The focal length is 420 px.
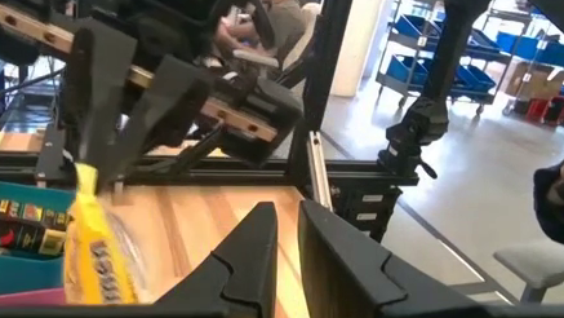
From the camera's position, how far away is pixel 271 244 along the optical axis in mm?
80

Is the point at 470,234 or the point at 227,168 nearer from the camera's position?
the point at 227,168

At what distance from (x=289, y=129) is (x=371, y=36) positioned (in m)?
4.50

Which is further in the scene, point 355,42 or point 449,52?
point 355,42

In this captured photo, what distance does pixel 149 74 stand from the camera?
22.7cm

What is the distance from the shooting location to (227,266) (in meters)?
0.07

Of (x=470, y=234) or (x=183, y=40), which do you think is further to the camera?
(x=470, y=234)

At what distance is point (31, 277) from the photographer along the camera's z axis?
0.36 meters

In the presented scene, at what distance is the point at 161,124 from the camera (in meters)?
0.21

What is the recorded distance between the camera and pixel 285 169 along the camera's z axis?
775mm

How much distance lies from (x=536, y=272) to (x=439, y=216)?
2193mm

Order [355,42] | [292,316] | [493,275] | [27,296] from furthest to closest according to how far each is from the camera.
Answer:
[355,42] → [493,275] → [292,316] → [27,296]

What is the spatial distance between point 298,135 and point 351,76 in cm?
396.8

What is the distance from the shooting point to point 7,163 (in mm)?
618

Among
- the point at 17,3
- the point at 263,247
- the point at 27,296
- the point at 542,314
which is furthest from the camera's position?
the point at 27,296

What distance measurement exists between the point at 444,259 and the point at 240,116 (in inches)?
96.43

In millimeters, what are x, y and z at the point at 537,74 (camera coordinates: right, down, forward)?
(3045, -1015, 5144)

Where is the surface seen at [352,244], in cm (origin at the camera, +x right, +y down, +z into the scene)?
(1.3, 1.6, 8.0)

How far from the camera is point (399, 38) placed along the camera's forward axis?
15.097ft

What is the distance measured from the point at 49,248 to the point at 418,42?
4.70 m

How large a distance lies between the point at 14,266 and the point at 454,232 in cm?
270.4

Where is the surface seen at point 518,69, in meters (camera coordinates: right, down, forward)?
(2.816, -1.077, 5.135)

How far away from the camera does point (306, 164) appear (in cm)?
74.8
